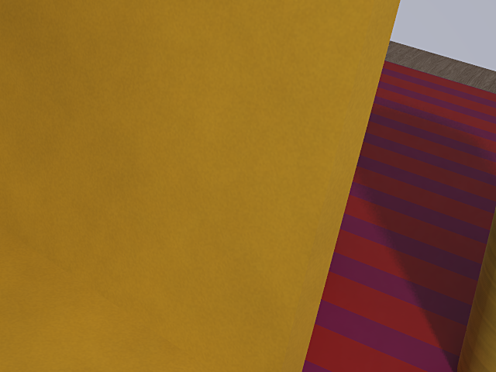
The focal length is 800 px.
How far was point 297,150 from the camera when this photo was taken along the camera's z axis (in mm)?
163

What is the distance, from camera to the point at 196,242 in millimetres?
187

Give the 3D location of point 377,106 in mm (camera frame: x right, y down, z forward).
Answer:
(72, -44, 445)

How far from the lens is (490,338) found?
20.8cm

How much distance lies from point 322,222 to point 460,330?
0.348ft

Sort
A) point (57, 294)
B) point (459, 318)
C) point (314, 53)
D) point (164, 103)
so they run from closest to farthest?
point (314, 53) < point (164, 103) < point (57, 294) < point (459, 318)

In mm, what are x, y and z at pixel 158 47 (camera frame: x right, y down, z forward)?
(-20, -31, 180)

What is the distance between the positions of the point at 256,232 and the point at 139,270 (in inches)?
1.62

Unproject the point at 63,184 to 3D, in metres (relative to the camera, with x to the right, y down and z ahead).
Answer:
(-0.049, -0.001, 0.213)

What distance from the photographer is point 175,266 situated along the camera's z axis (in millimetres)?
193

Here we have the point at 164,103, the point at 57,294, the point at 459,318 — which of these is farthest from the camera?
the point at 459,318

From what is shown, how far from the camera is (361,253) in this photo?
0.28 metres

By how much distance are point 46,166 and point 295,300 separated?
0.08 meters

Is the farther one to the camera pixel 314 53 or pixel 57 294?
pixel 57 294

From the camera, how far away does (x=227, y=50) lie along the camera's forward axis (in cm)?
16.9

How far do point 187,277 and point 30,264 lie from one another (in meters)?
0.05

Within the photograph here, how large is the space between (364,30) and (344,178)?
0.03 metres

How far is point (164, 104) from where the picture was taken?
18.3cm

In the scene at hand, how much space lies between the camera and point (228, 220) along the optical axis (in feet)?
0.59

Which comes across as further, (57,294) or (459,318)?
(459,318)

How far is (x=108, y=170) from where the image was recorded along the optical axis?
20.0cm

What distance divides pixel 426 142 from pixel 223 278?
0.802 feet
